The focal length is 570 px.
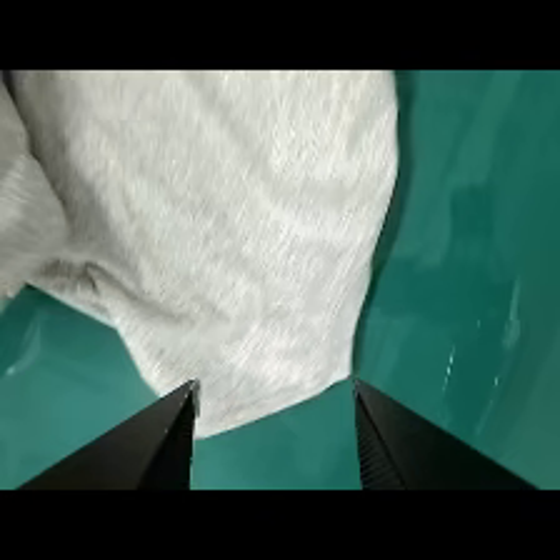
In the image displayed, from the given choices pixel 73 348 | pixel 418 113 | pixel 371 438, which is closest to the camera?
pixel 371 438

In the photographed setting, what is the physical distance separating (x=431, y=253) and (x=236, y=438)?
0.567 ft

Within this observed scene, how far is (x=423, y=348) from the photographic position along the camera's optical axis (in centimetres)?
32.3

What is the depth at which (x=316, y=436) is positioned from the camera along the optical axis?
362 millimetres

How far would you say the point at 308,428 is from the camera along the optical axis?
362 millimetres

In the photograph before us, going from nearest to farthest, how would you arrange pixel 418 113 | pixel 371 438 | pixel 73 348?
1. pixel 371 438
2. pixel 418 113
3. pixel 73 348

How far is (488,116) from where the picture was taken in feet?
0.893

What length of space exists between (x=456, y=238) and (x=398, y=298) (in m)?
0.044

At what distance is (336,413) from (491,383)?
0.091 metres

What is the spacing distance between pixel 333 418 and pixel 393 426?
0.755 ft

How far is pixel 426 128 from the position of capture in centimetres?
28.2

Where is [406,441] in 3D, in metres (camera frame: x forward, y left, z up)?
(0.122, -0.035, -0.028)

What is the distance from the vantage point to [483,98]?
27.1cm

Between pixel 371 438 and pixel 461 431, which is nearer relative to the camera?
pixel 371 438

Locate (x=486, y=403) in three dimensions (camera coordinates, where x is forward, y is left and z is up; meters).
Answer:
(0.320, -0.135, -0.052)

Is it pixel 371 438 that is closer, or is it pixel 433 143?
pixel 371 438

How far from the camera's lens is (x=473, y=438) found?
1.068ft

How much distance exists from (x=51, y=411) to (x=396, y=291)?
26.3 cm

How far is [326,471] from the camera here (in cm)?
36.5

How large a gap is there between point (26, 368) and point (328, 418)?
0.723ft

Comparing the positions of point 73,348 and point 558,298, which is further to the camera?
point 73,348

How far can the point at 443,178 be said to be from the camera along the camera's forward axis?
0.944 feet

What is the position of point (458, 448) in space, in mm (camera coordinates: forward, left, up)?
(119, -45, -29)
